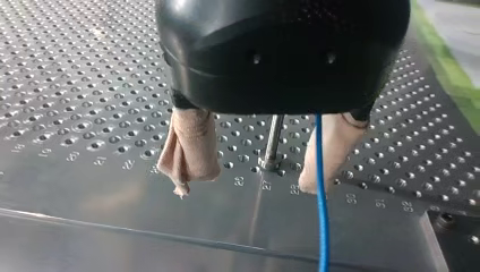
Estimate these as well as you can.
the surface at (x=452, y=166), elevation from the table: 0.00m
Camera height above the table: 0.17m
